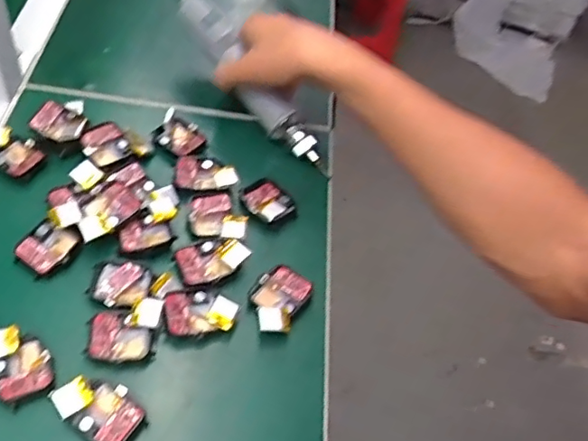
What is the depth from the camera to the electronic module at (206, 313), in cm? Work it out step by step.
Edges: (164, 310), (239, 310)
Real span across the view ≈ 5.4 cm
Span in the image = 239 − 164 = 75 px
Focal length ≈ 570 px
Depth = focal length × real span ÷ span in the image = 570 × 5.4 ÷ 75 = 41.0 cm
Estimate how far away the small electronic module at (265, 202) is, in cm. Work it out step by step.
Edges: (250, 185), (286, 221)
Real span across the view ≈ 4.4 cm
Span in the image = √((286 − 250)² + (221 − 185)²) = 51 px
Depth = focal length × real span ÷ span in the image = 570 × 4.4 ÷ 51 = 49.2 cm
